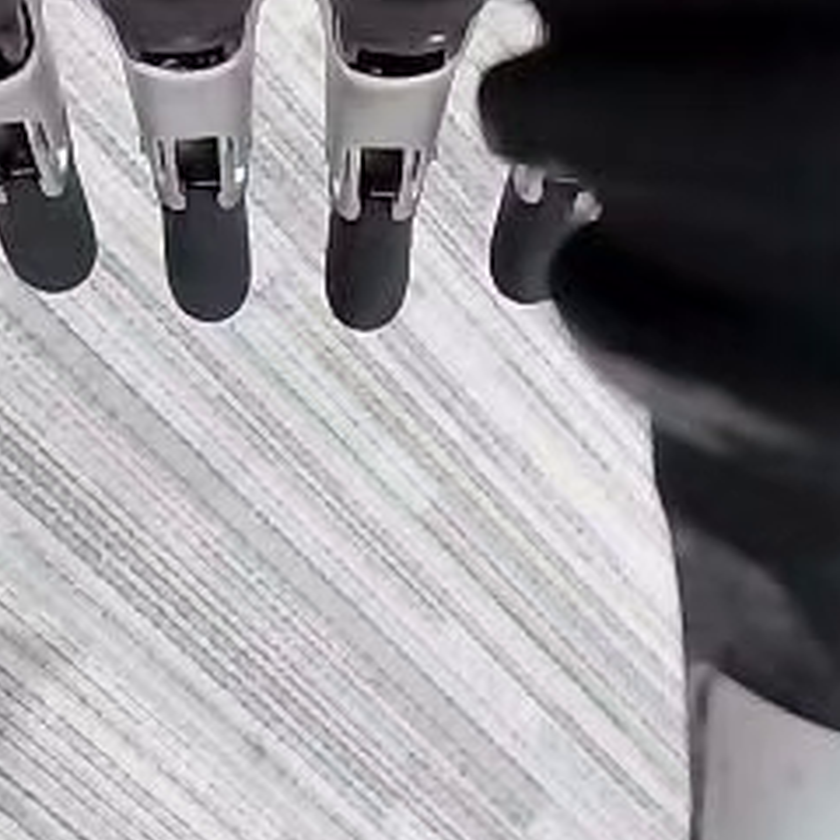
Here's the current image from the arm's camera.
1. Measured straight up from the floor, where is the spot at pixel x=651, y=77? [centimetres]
About 58.5 cm
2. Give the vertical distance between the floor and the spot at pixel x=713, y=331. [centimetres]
About 58.1 cm
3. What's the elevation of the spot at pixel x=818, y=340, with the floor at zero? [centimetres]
About 58.7 cm
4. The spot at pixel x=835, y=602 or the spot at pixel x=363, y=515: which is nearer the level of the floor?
The spot at pixel x=363, y=515
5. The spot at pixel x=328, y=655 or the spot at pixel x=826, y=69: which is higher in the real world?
The spot at pixel x=826, y=69
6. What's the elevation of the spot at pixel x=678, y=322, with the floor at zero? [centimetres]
About 57.9 cm
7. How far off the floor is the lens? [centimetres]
About 63.2 cm
